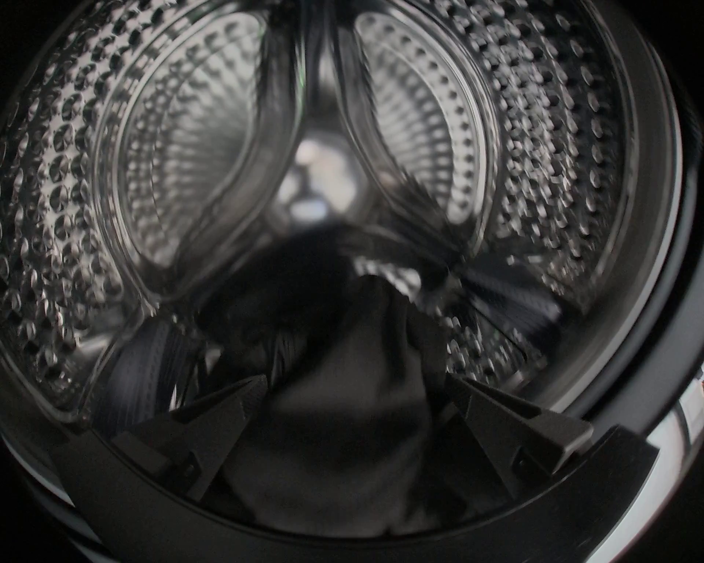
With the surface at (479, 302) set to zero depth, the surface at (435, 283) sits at 50 millimetres.
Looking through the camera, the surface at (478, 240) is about 269 millimetres away.
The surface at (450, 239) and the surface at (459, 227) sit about 27 millimetres from each other.
